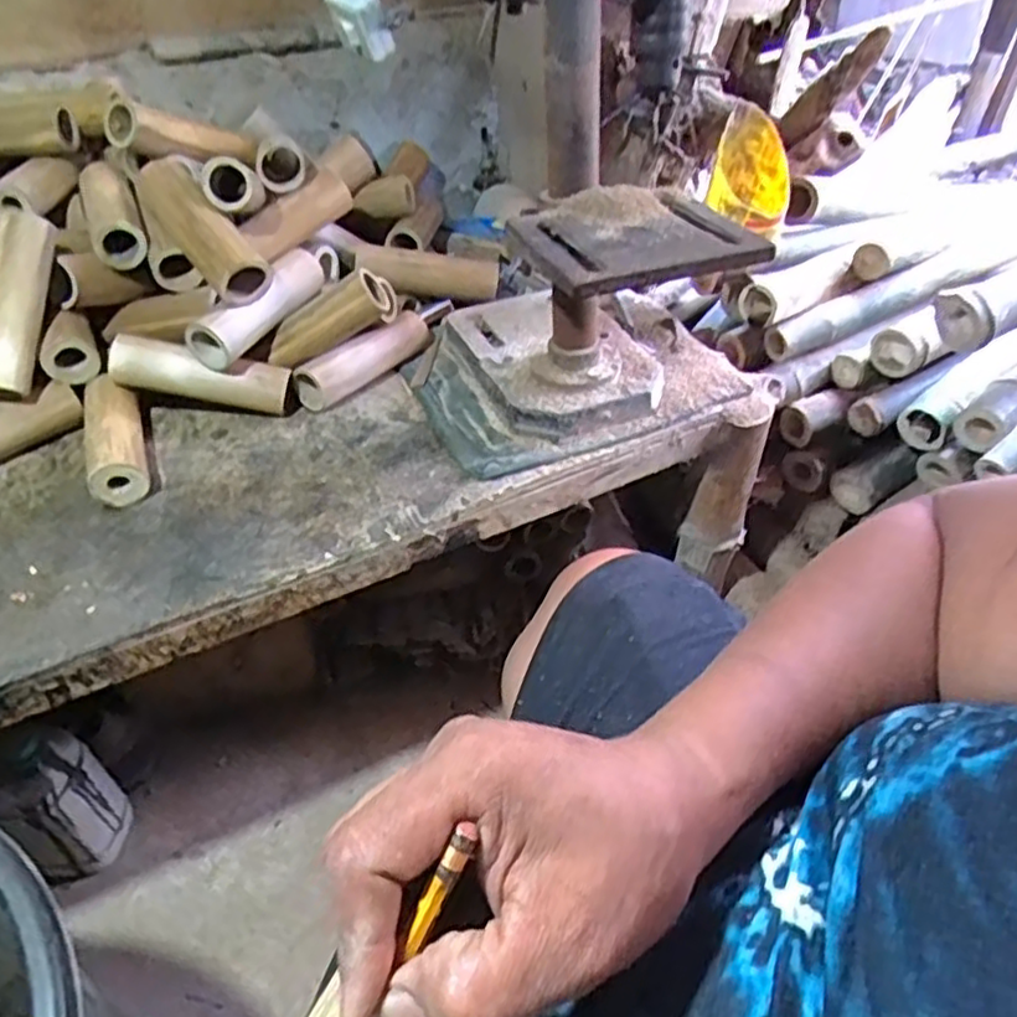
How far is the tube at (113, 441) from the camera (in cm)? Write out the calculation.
Endpoints: (103, 374), (123, 508)
Real size ≈ 13.8 cm
Apparent size = sqrt((123 - 103)^2 + (508 - 374)^2) = 135 px
Focal length ≈ 760 px
Depth = focal length * real size / apparent size = 760 * 13.8 / 135 = 77.7 cm
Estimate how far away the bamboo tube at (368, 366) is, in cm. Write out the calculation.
Endpoints: (297, 396), (428, 326)
Real size ≈ 17.3 cm
Apparent size = sqrt((428 - 297)^2 + (396 - 326)^2) = 149 px
Depth = focal length * real size / apparent size = 760 * 17.3 / 149 = 88.2 cm
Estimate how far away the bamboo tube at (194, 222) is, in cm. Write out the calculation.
Endpoints: (146, 164), (256, 297)
Real size ≈ 18.1 cm
Apparent size = sqrt((256 - 146)^2 + (297 - 164)^2) = 173 px
Depth = focal length * real size / apparent size = 760 * 18.1 / 173 = 79.5 cm
